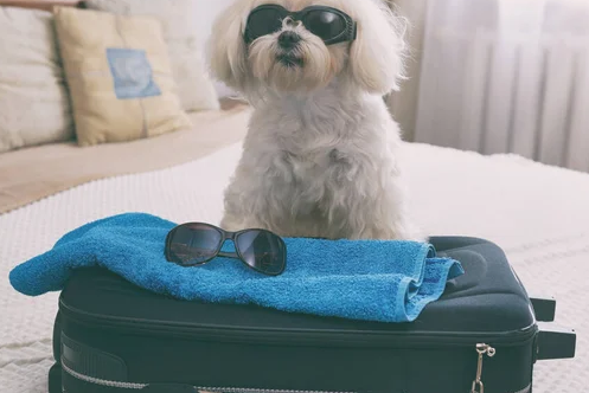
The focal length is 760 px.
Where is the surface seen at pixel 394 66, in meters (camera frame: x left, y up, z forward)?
(-0.15, 0.20, 1.16)

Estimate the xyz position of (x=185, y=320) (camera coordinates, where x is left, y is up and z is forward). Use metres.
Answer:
(0.12, -0.13, 0.80)

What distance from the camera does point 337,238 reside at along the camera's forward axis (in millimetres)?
1271

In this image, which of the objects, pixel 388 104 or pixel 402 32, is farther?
pixel 388 104

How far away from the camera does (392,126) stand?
1.30m

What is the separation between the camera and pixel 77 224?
1.47m

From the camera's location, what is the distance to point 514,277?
3.03 ft

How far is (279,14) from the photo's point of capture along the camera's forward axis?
111 cm

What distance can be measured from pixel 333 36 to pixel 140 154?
3.33 ft

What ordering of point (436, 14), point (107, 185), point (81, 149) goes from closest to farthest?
point (107, 185), point (81, 149), point (436, 14)

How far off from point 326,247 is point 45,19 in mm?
1523

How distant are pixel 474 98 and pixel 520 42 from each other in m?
0.27

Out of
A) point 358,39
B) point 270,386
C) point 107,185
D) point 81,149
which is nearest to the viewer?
point 270,386

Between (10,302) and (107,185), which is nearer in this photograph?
(10,302)

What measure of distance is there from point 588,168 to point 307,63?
1.95m

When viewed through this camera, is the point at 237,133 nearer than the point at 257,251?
No

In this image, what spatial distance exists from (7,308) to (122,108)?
1.11 meters

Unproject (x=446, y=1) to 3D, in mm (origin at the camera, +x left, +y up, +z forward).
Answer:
(-591, 760, 2987)

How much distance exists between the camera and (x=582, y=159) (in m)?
2.75

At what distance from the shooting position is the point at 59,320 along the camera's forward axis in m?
0.88

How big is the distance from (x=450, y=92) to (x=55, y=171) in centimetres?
178

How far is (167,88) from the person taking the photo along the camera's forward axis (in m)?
2.30

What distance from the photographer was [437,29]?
303 cm
